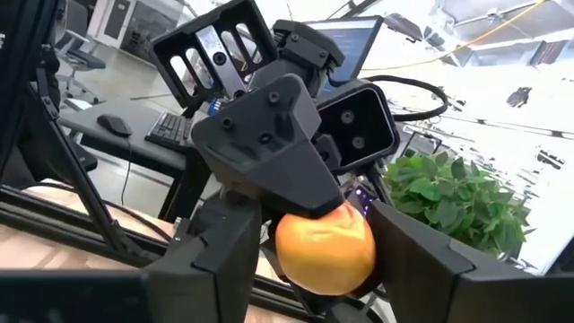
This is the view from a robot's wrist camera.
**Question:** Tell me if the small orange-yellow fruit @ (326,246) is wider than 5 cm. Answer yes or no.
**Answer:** no

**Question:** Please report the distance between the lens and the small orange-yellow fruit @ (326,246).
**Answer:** Close to 8.6 cm.

